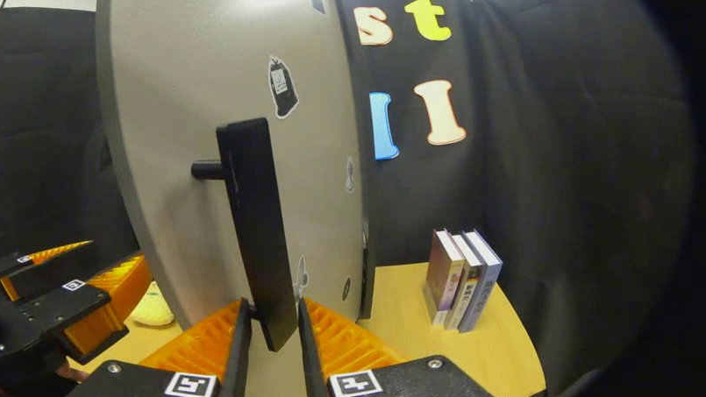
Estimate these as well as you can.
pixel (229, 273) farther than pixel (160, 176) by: 1.5 in.
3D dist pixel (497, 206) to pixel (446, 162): 11.6 in.
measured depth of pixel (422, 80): 43.0 in.
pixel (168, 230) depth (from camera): 3.4 in.
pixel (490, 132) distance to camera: 41.2 in.
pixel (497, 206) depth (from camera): 40.1 in.
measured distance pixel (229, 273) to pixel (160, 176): 2.5 in.
